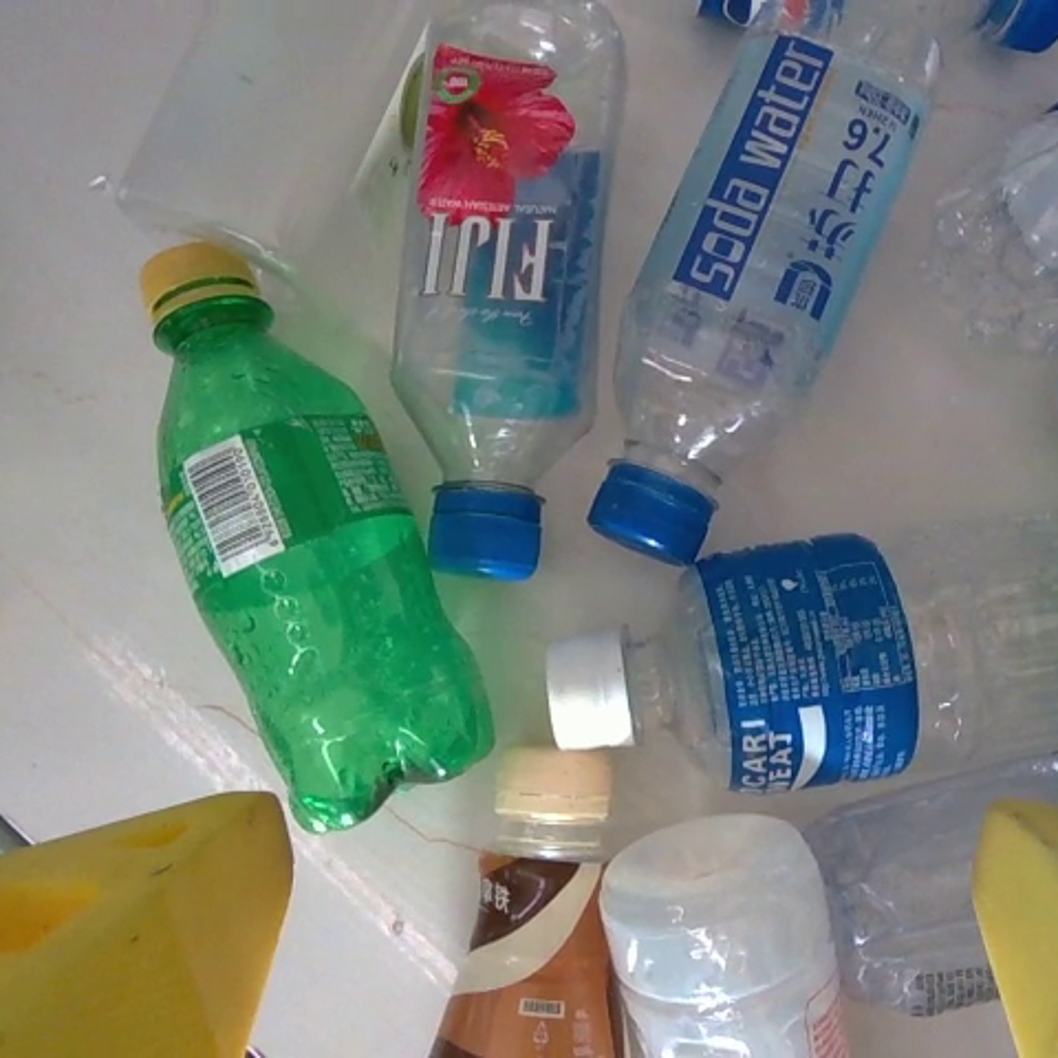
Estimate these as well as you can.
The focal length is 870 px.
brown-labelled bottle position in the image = x=545, y=937
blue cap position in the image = x=488, y=534
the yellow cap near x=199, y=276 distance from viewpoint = 23.2 cm.
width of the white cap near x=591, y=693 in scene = 1.9 cm.
